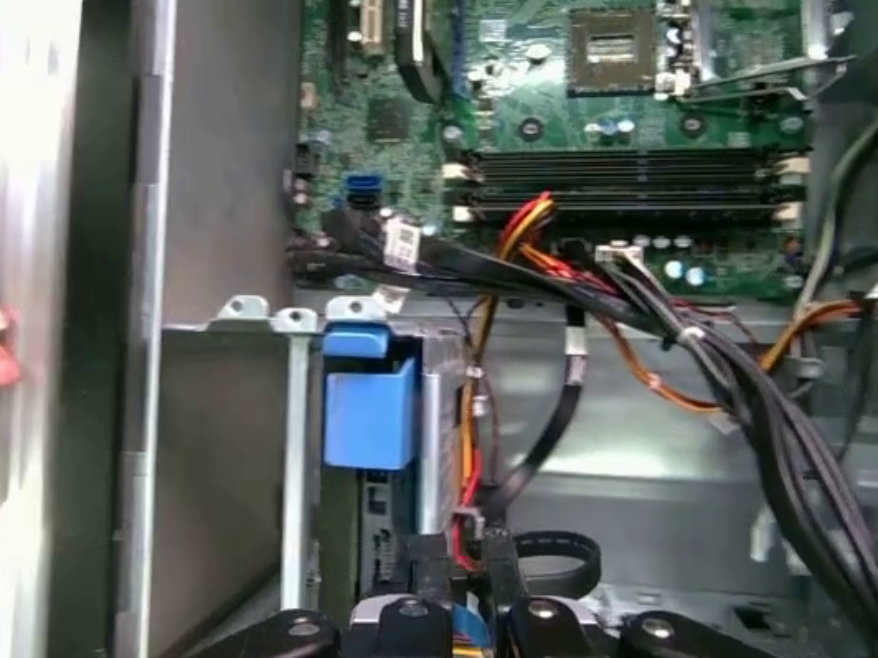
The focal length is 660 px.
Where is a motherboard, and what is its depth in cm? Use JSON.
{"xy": [614, 53], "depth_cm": 31.2}
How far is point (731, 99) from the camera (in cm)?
30.2
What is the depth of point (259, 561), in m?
0.303
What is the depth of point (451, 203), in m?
0.312
